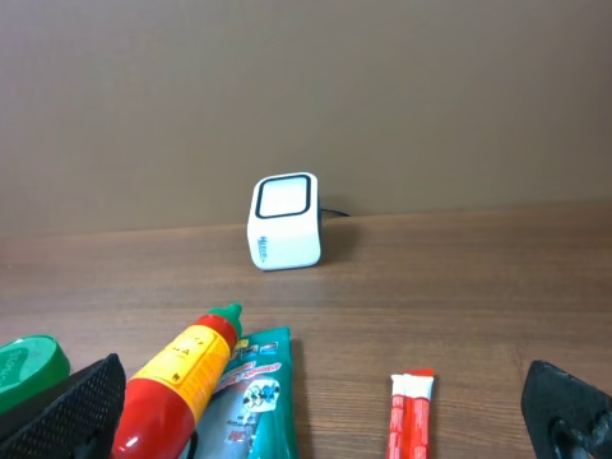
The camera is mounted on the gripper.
1. How far away does the surface at (x=412, y=87) sit from the point where this was shot?
Looks like 53.5 centimetres.
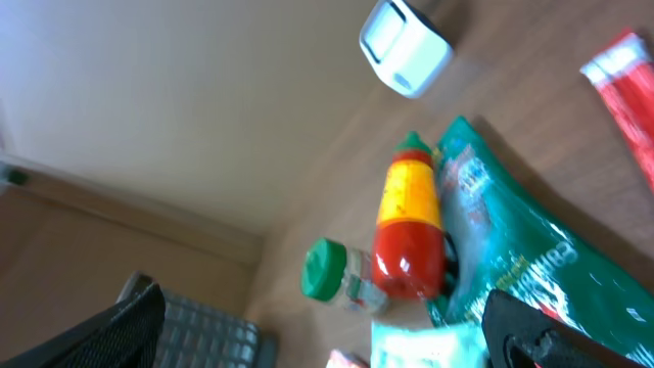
2. How far away does the surface at (x=30, y=291) sit from the point where this was shot?
Looks like 84.2 centimetres.
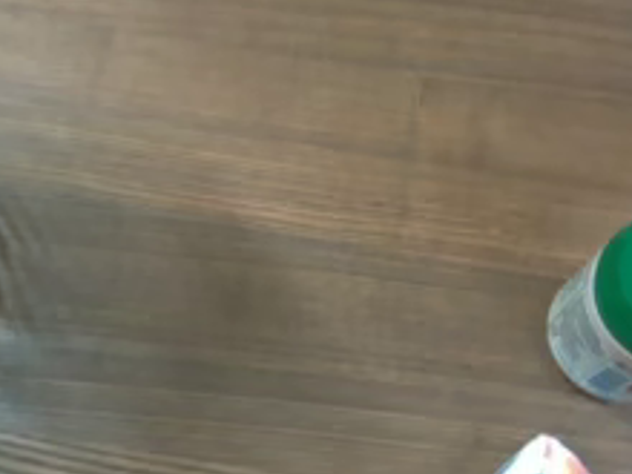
3. How far away does the surface at (x=567, y=84) sit from the point where this was shot?
Looks like 52.0 centimetres.
